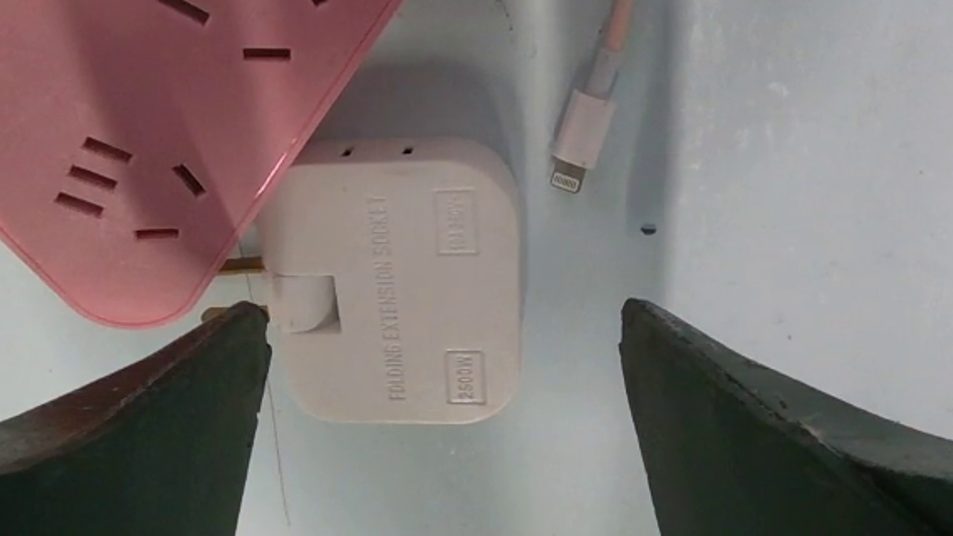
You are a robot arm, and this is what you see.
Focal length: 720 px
**Question:** To grab the white plug located at (x=388, y=224) from the side while staying clear of the pink power strip located at (x=92, y=4), approach from its left or right side, camera's view?
**Answer:** right

**Question:** Rotate this image 180 degrees: would the white plug located at (x=388, y=224) then appear higher than the pink power strip located at (x=92, y=4)?
**Answer:** yes

**Question:** Suppose a bug flipped the camera feed horizontally. Would the white plug located at (x=388, y=224) then show up to the right or left of the pink power strip located at (x=92, y=4)?
**Answer:** left

